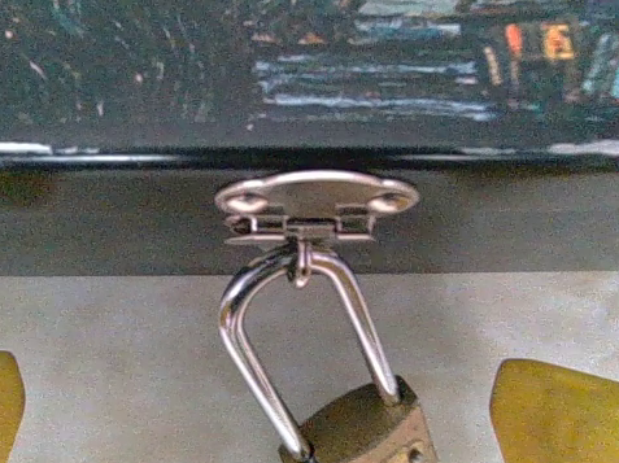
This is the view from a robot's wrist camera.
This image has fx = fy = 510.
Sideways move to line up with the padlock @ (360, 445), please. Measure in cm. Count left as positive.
-2.0
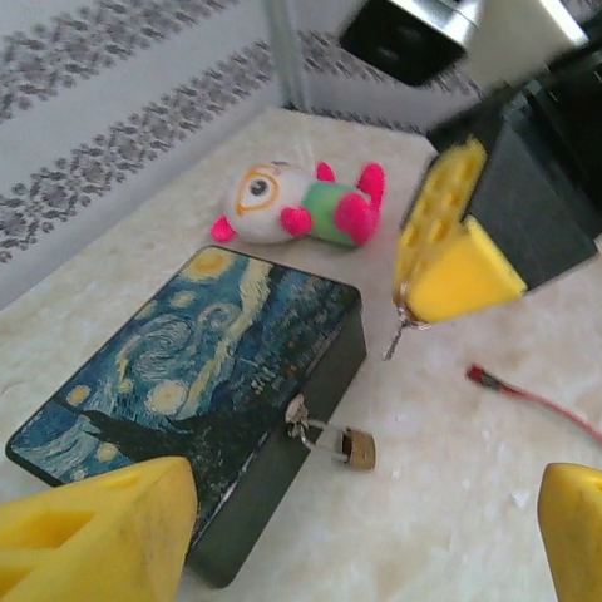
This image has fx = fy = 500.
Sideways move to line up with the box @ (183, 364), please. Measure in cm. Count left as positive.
14.4
